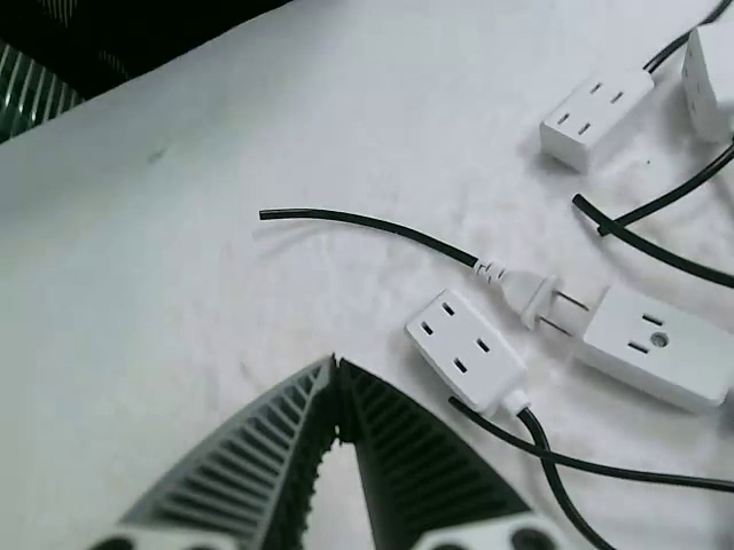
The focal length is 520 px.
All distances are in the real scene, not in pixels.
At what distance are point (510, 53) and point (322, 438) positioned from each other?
0.897 feet

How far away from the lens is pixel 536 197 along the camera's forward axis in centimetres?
25.1

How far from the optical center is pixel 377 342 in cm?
24.3

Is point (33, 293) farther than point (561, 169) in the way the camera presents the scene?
Yes

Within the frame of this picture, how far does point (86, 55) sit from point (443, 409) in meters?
0.452

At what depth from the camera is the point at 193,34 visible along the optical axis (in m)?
0.455

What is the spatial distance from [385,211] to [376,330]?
0.070 meters

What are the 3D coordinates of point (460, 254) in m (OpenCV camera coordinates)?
(0.044, -0.010, 0.246)

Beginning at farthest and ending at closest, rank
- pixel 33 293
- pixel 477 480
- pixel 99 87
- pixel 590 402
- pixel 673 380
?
pixel 99 87, pixel 33 293, pixel 590 402, pixel 673 380, pixel 477 480

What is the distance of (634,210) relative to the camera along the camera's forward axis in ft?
0.755

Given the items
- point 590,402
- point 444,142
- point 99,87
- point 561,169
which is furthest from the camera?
point 99,87

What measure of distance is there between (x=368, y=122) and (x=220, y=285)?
0.134m

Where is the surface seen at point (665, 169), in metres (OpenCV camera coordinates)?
(0.134, -0.048, 0.235)

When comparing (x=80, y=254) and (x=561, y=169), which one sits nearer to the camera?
(x=561, y=169)

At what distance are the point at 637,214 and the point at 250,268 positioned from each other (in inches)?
7.75

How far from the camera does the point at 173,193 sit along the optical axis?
356mm

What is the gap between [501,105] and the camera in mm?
289

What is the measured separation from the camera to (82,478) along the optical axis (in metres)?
0.266

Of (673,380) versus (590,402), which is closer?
(673,380)

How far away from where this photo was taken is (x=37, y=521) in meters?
0.264

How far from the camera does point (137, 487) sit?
0.826 ft

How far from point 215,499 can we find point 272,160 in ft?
0.907

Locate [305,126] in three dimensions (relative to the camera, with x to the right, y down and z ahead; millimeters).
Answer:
(-41, -98, 340)
